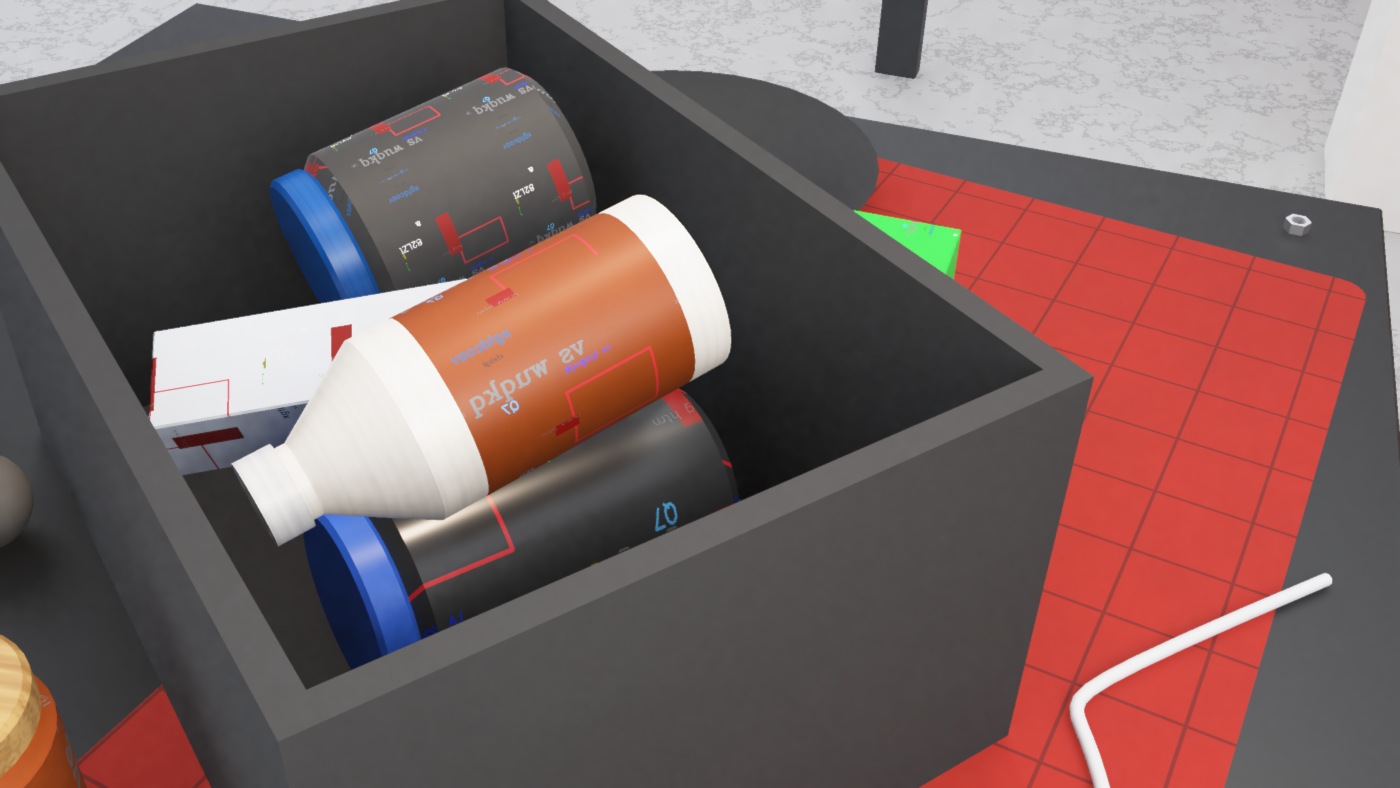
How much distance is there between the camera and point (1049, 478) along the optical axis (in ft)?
1.494

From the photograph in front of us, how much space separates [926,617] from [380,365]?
19.1 centimetres

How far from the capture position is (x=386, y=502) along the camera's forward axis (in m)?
0.450

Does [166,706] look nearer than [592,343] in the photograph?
No

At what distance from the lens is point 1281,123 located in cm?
281.8

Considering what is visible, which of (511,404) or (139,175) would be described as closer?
(511,404)

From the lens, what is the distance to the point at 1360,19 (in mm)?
3253

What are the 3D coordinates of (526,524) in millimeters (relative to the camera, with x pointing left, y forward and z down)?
(63, 513, 47)

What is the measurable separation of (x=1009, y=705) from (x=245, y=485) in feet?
0.930

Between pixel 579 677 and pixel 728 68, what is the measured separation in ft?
8.843

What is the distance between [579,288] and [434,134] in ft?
0.481

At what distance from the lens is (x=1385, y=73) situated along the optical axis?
7.665ft

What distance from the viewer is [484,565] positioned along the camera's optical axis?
1.653 ft

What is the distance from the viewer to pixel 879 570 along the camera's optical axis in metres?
0.426

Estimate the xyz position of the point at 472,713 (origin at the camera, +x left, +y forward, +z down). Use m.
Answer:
(0.056, 0.353, 0.079)

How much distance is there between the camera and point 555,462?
1.733 feet

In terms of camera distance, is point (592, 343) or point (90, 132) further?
point (90, 132)
